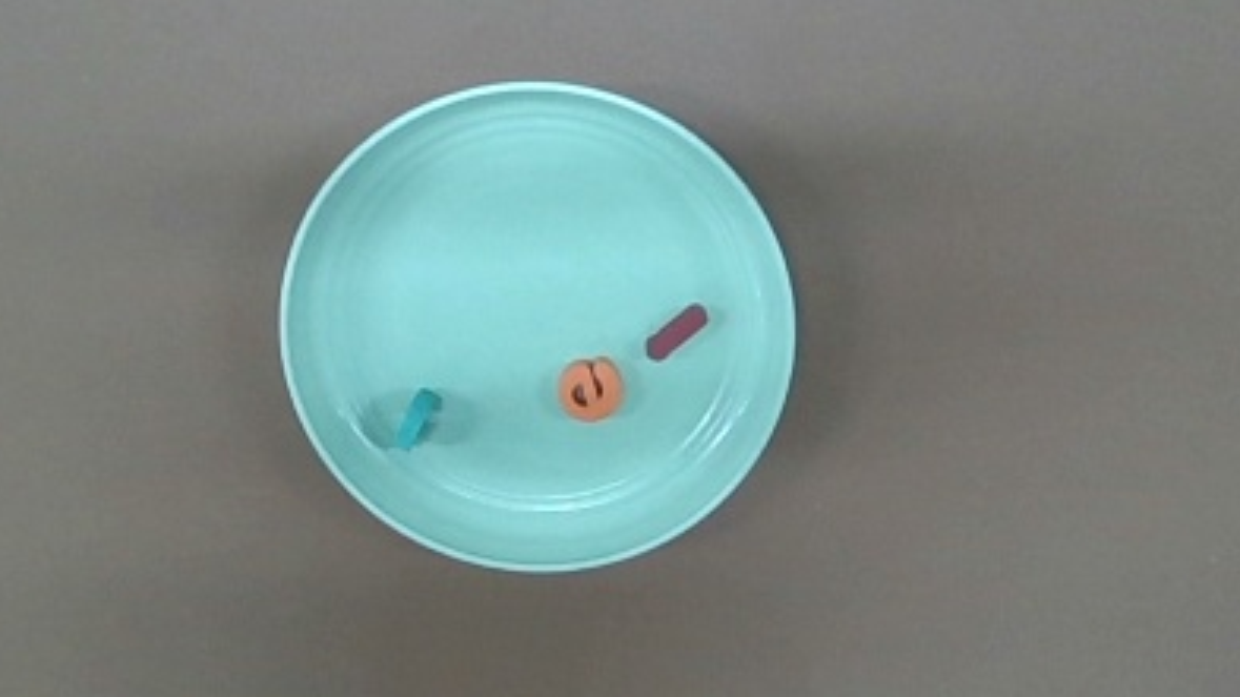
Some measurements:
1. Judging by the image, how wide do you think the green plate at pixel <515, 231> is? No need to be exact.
Roughly 197 millimeters
